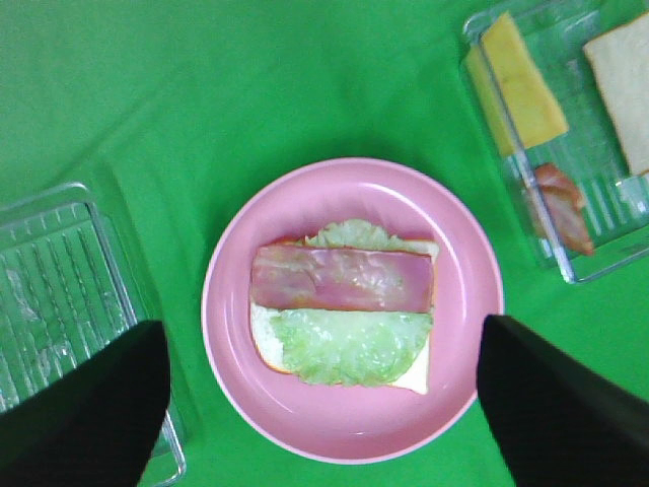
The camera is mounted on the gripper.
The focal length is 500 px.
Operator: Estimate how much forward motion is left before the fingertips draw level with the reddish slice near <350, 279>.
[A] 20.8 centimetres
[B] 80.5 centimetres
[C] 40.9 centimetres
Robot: A
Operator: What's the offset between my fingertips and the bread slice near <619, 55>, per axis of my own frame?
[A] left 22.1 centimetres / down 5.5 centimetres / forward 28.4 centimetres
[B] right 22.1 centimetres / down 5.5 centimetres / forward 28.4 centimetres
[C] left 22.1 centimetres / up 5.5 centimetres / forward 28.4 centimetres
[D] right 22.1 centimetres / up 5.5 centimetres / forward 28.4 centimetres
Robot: D
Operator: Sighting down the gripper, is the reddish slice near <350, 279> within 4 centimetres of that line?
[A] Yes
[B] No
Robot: B
